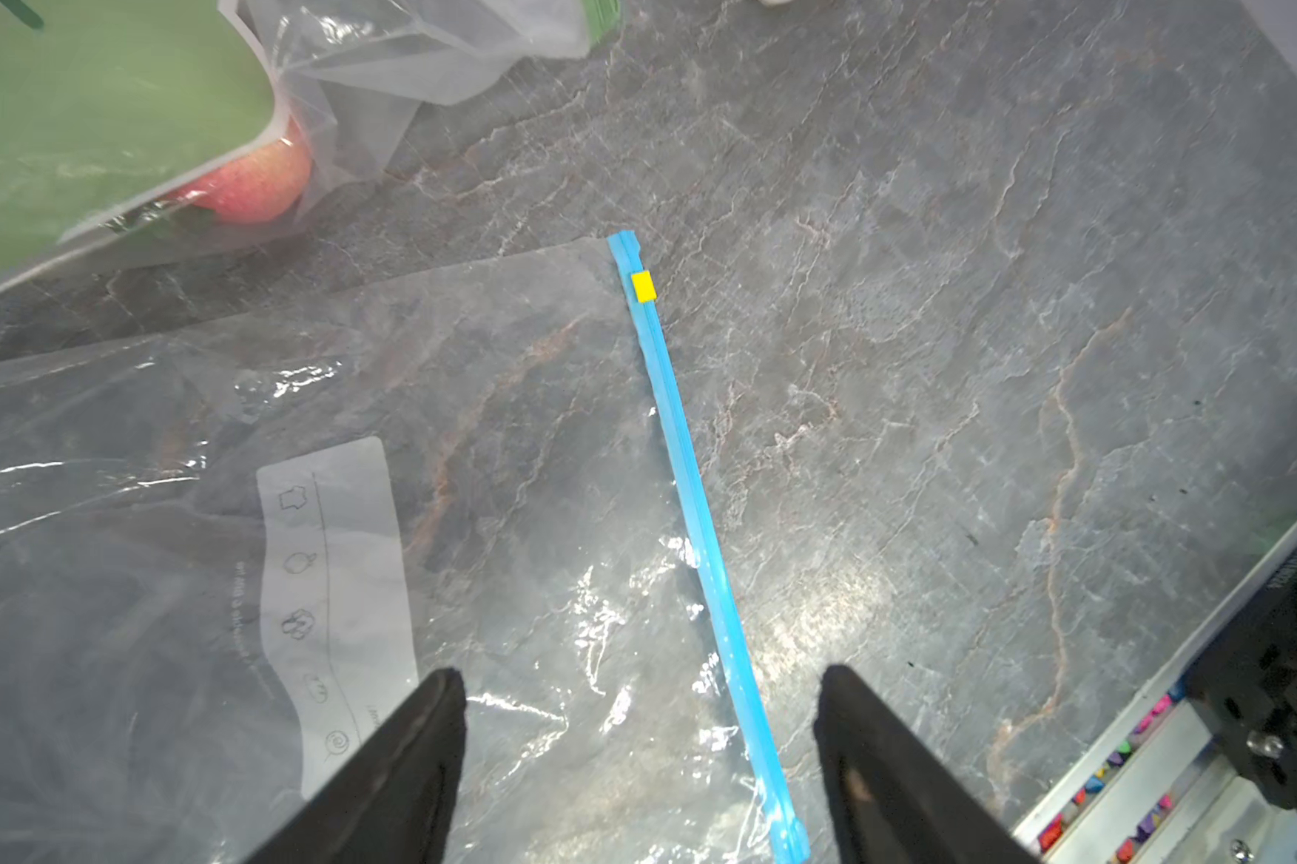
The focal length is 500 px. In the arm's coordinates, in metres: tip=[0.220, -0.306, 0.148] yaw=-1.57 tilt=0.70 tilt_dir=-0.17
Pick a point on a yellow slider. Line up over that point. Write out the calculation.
Yellow slider: at (643, 286)
Going straight down, the gripper lands at: (589, 601)
Offset right in the picture ~ 0.025 m
Offset up in the picture ~ 0.140 m
Picture right, in the arm's axes = (cos(yaw), sin(yaw)) = (cos(-1.57), sin(-1.57)) = (0.001, -1.000)
Picture up, in the arm's axes = (-sin(yaw), cos(yaw)) = (1.000, 0.001)
Move = offset right * picture right + offset up * picture up = 0.025 * (0.001, -1.000) + 0.140 * (1.000, 0.001) = (0.140, -0.025) m
Target = tip + move = (0.220, -0.306) + (0.140, -0.025) = (0.360, -0.331) m
Length of the move = sqrt(0.140**2 + (-0.025)**2) = 0.142 m
Lined up before the move (within 0.02 m)? 0.142 >= 0.02, so no
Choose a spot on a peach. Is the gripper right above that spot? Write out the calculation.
Peach: at (259, 179)
Going straight down, the gripper lands at: (589, 601)
Offset right in the picture ~ -0.134 m
Offset up in the picture ~ 0.157 m
Picture right, in the arm's axes = (cos(yaw), sin(yaw)) = (cos(-1.57), sin(-1.57)) = (0.001, -1.000)
Picture up, in the arm's axes = (-sin(yaw), cos(yaw)) = (1.000, 0.001)
Move = offset right * picture right + offset up * picture up = -0.134 * (0.001, -1.000) + 0.157 * (1.000, 0.001) = (0.157, 0.134) m
Target = tip + move = (0.220, -0.306) + (0.157, 0.134) = (0.377, -0.172) m
Length of the move = sqrt(0.157**2 + 0.134**2) = 0.206 m
Lined up (within 0.02 m)? 0.206 >= 0.02, so no
